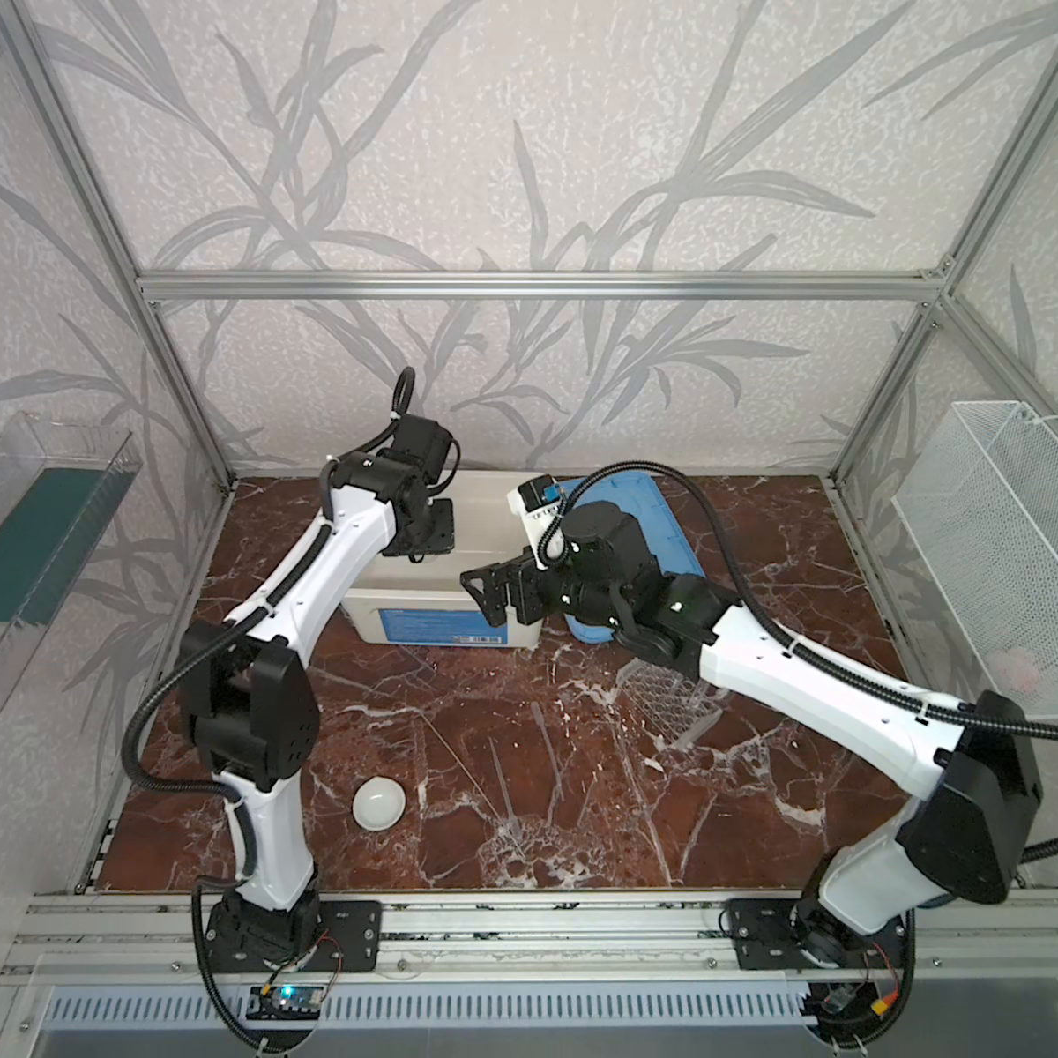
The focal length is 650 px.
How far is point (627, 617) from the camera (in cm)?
57.9
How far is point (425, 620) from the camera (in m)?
0.94
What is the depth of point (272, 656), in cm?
48.5
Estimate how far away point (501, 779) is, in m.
0.87
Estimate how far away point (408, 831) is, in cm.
83.0
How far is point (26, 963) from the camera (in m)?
0.74
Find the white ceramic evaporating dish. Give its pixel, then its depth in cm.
(378, 803), 83.9 cm
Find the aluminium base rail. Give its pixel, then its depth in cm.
(58, 939), 76.6 cm
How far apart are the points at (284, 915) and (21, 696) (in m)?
0.42
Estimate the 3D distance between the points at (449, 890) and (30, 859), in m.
0.50
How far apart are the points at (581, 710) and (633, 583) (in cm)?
41.8
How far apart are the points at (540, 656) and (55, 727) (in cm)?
65.2
